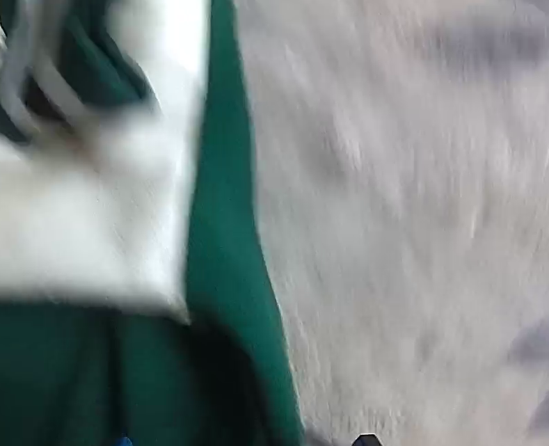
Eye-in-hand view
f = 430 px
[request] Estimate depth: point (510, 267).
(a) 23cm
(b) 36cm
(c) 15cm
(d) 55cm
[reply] (c)
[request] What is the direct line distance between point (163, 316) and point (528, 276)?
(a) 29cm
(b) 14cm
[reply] (b)
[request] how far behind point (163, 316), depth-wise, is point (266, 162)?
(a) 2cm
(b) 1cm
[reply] (a)
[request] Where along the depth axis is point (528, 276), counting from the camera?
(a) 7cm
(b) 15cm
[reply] (b)
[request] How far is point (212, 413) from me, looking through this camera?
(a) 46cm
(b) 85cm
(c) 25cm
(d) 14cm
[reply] (d)
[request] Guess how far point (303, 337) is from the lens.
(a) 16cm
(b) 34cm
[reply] (a)
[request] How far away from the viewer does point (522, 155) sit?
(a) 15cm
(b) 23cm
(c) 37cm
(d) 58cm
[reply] (a)
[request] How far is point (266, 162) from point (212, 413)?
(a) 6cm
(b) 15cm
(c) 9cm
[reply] (c)
